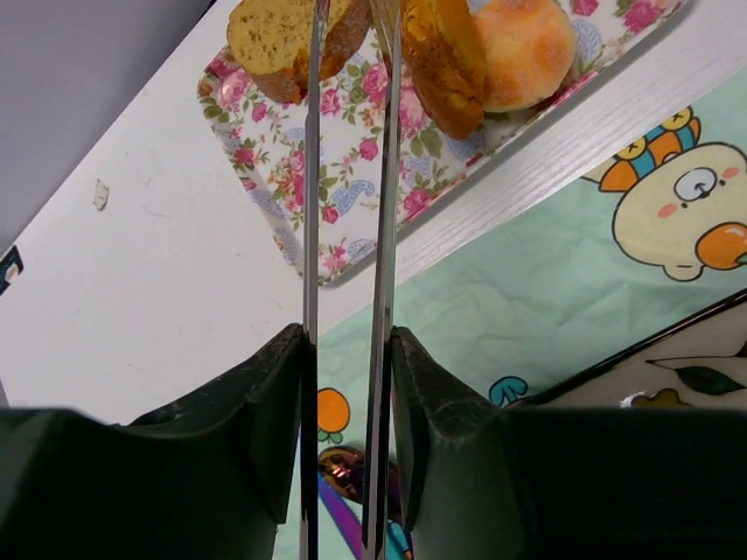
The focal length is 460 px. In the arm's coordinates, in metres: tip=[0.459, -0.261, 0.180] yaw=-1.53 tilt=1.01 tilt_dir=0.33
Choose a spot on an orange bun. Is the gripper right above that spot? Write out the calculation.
Orange bun: pixel (528, 35)
Where the gripper would land: (462, 324)
Error right in the image ≈ 0.048 m
Error up in the image ≈ 0.155 m
Image right, in the arm's axes = (cos(yaw), sin(yaw)) = (cos(-1.53), sin(-1.53)) = (0.041, -0.999)
Image up, in the arm's axes = (-sin(yaw), cos(yaw)) = (0.999, 0.041)
Move = error right · image right + error up · image up = 0.048 · (0.041, -0.999) + 0.155 · (0.999, 0.041) = (0.157, -0.042) m
New position = tip + move = (0.459, -0.261) + (0.157, -0.042) = (0.616, -0.303) m
Length of the move = √(0.157² + (-0.042)²) = 0.163 m
Lined up (within 0.02 m)? 0.163 ≥ 0.02, so no
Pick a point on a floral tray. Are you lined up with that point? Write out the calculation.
Floral tray: pixel (260, 131)
Where the gripper would land: (462, 324)
Error right in the image ≈ -0.158 m
Error up in the image ≈ 0.151 m
Image right, in the arm's axes = (cos(yaw), sin(yaw)) = (cos(-1.53), sin(-1.53)) = (0.041, -0.999)
Image up, in the arm's axes = (-sin(yaw), cos(yaw)) = (0.999, 0.041)
Move = error right · image right + error up · image up = -0.158 · (0.041, -0.999) + 0.151 · (0.999, 0.041) = (0.144, 0.164) m
New position = tip + move = (0.459, -0.261) + (0.144, 0.164) = (0.603, -0.097) m
Length of the move = √(0.144² + 0.164²) = 0.218 m
Lined up (within 0.02 m)? 0.218 ≥ 0.02, so no
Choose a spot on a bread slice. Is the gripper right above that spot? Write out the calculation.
Bread slice: pixel (441, 47)
Where the gripper would land: (462, 324)
Error right in the image ≈ 0.005 m, after correcting for the viewing angle (in raw pixels, the point is left of the landing spot)
Error up in the image ≈ 0.151 m
Image right, in the arm's axes = (cos(yaw), sin(yaw)) = (cos(-1.53), sin(-1.53)) = (0.041, -0.999)
Image up, in the arm's axes = (-sin(yaw), cos(yaw)) = (0.999, 0.041)
Move = error right · image right + error up · image up = 0.005 · (0.041, -0.999) + 0.151 · (0.999, 0.041) = (0.151, 0.001) m
New position = tip + move = (0.459, -0.261) + (0.151, 0.001) = (0.610, -0.260) m
Length of the move = √(0.151² + 0.001²) = 0.151 m
Lined up (within 0.02 m)? 0.151 ≥ 0.02, so no
